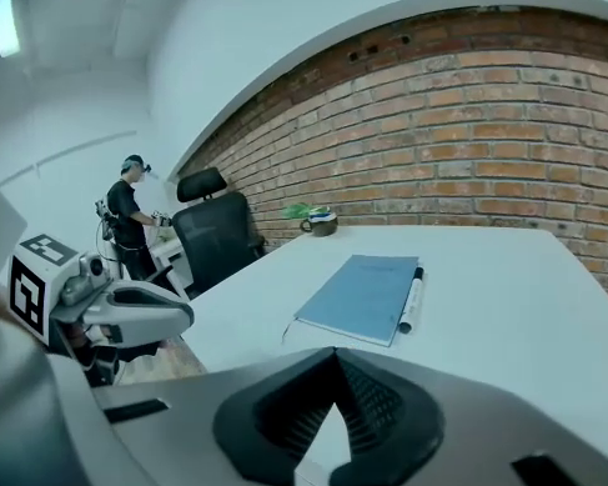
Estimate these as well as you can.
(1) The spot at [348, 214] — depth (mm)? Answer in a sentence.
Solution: Relative to the camera, the spot at [348, 214] sits at a depth of 809 mm.
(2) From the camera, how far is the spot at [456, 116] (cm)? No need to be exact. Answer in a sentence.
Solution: The z-distance from the camera to the spot at [456, 116] is 41 cm.
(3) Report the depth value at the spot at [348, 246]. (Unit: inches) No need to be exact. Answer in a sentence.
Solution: From the viewpoint of this photo, the spot at [348, 246] is 20 in away.
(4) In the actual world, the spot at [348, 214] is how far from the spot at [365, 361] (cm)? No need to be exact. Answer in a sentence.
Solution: The vector from the spot at [348, 214] to the spot at [365, 361] has a length of 77 cm.
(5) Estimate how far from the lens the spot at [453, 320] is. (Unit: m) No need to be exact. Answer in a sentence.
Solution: The estimated depth of the spot at [453, 320] from the camera is 0.18 m.
